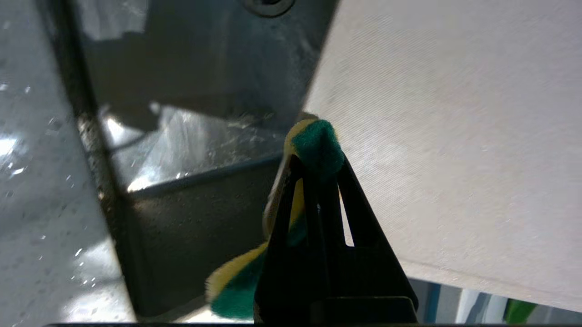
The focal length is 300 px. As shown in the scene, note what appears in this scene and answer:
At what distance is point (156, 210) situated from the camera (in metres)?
0.368

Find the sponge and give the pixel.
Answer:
(316,147)

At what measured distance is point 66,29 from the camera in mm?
315
